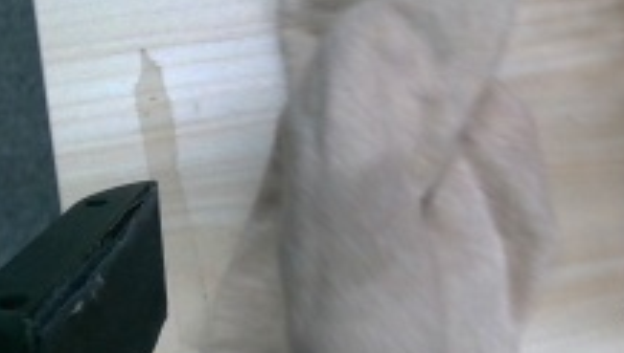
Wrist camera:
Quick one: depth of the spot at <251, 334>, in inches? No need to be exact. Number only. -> 7
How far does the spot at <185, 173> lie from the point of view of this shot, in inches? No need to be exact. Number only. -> 8
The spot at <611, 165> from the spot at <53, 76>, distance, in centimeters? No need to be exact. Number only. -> 18
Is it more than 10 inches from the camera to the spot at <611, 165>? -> No
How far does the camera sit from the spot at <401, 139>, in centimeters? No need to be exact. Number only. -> 17
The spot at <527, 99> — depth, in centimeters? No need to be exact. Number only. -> 20
